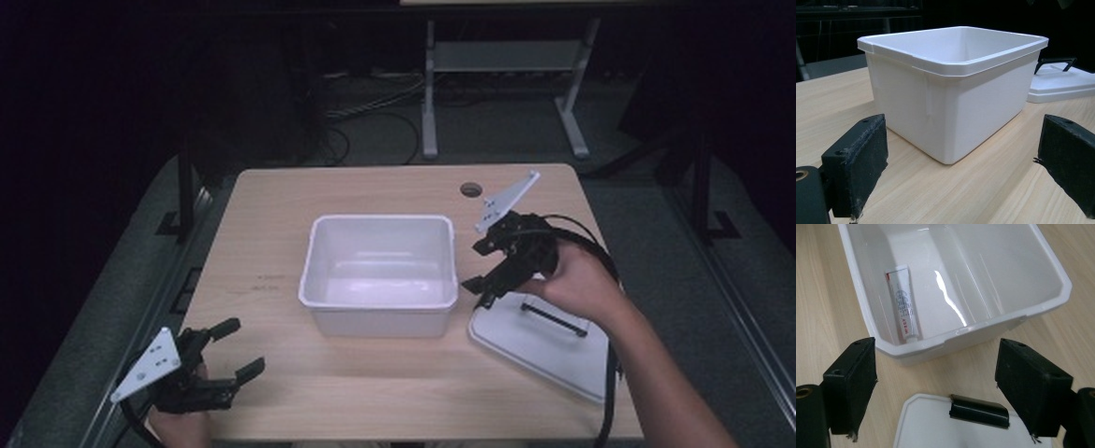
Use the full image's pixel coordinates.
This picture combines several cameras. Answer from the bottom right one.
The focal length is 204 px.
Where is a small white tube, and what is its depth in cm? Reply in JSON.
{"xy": [904, 302], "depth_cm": 30.5}
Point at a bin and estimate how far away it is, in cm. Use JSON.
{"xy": [1007, 266], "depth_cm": 24.7}
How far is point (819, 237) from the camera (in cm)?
34.2
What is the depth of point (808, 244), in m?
0.337
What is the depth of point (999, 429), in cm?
24.2
